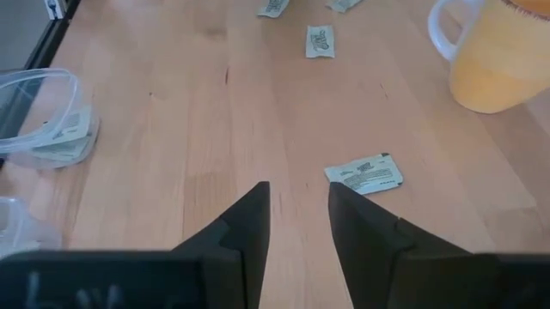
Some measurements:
Q1. alignment move for the cup at (497, 56)? Use m.
A1. 0.162 right, 0.052 up

Q2. Along the direction of approach, how far does the cup at (497, 56) lie ahead of the tips? Use m.
A2. 0.132

